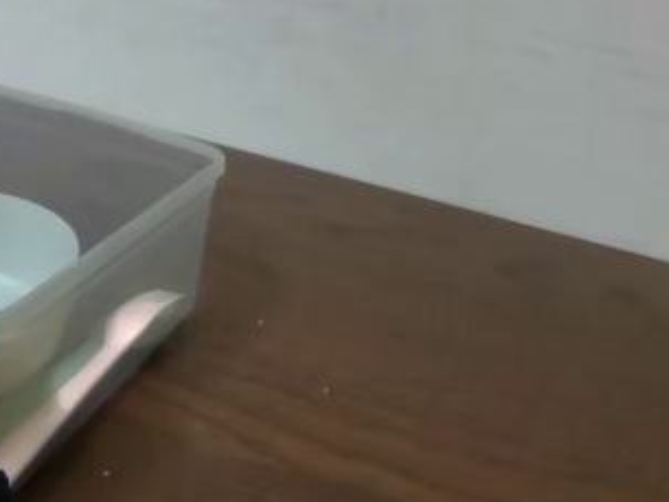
Looking at this photo, is the point at 156,106 or the container located at 161,211 farther from where the picture was taken? Return JSON.
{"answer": "point at 156,106"}
I'm trying to figure out if the point at 444,318 or the point at 492,97 is closer to the camera. Which? Return JSON.
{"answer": "point at 444,318"}
distance camera the point at 573,115
[cm] Roughly is fine. Return JSON.
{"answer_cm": 53}
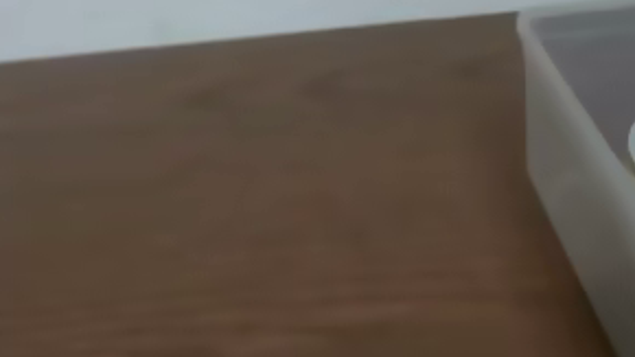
Looking at this photo, is the point at 220,5 or the point at 104,143 farther from where the picture was taken? Return JSON.
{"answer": "point at 220,5"}
I'm trying to figure out if the point at 414,77 or the point at 612,292 is closer to the camera. Which? Return JSON.
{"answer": "point at 612,292"}
distance camera the point at 618,198
[cm] Roughly is fine. Return JSON.
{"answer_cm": 24}
